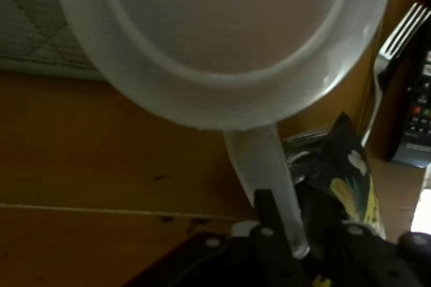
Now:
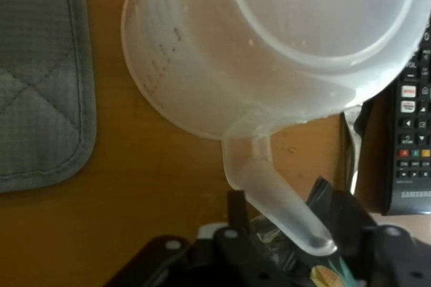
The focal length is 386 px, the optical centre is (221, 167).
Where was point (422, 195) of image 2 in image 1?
[422, 149]
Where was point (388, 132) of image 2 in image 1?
[407, 89]
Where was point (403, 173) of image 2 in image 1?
[412, 127]
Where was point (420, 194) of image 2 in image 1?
[421, 148]
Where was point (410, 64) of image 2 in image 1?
out of view
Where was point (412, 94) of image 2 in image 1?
out of view
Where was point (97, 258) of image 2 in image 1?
[146, 153]
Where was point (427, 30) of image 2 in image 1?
out of view
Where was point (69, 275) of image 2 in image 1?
[121, 163]
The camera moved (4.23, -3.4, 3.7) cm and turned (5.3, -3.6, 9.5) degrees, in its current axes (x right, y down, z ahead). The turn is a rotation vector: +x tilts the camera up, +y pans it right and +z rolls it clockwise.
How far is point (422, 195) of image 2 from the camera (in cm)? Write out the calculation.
Match in image 1: (422, 149)
Lens distortion: small
With the camera's turn undone = (422, 149) rotated by (-5.3, 3.6, -9.5) degrees = (450, 149)
Parallax in y = 149 − 195 = -46 px
Pixels from centre = 149 − 167 = -18 px
Depth = (focal length × move down − pixels from centre × move ahead) / parallax = (386 × (-3.4) − (-18) × 3.7) / (-46) = (-1312.4 − (-66.6)) / (-46) = -1245.8 / (-46) = 27.1 cm
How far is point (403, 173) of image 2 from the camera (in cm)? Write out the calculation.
Match in image 1: (412, 127)
Lens distortion: small
With the camera's turn undone = (412, 127) rotated by (-5.3, 3.6, -9.5) degrees = (435, 128)
Parallax in y = 128 − 173 = -45 px
Pixels from centre = 128 − 167 = -39 px
Depth = (focal length × move down − pixels from centre × move ahead) / parallax = (386 × (-3.4) − (-39) × 3.7) / (-45) = (-1312.4 − (-144.3)) / (-45) = -1168.1 / (-45) = 26.0 cm
